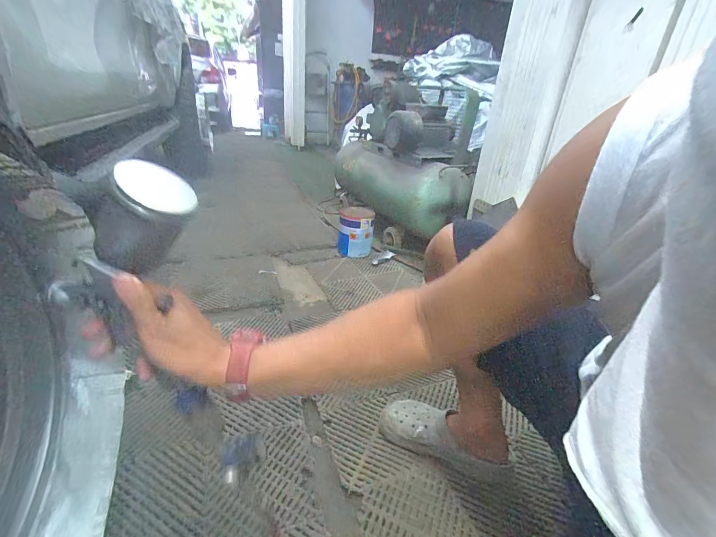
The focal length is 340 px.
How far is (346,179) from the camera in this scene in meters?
2.192

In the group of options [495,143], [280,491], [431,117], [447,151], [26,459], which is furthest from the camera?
[447,151]

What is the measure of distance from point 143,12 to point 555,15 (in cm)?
179.3

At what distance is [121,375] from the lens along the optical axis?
1.886 feet

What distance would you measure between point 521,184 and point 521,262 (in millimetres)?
1006

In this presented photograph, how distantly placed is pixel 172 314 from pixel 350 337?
0.608 ft

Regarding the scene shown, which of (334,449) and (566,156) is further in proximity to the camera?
(334,449)

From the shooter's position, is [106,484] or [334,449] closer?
[106,484]

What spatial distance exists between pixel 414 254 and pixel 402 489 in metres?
1.214

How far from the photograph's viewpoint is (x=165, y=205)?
1.347 ft

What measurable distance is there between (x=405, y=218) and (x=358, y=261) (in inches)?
13.16

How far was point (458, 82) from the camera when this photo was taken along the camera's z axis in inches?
99.64

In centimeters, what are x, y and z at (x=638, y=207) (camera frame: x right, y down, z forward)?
(16.8, -3.6, 20.2)

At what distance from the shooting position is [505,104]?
115.9 cm

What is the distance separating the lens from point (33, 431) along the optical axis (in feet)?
1.582

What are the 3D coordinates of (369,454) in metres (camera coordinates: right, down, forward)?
(0.026, 0.408, 0.742)

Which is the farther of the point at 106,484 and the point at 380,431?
the point at 380,431

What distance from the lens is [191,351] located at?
342 mm

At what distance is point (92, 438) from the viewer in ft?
1.711

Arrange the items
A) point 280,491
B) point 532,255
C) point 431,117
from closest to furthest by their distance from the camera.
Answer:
point 532,255
point 280,491
point 431,117

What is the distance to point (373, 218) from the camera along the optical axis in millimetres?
1637

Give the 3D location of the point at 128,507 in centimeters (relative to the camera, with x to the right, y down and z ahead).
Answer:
(-41.2, 42.8, 60.6)

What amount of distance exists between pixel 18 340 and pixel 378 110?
208.6cm
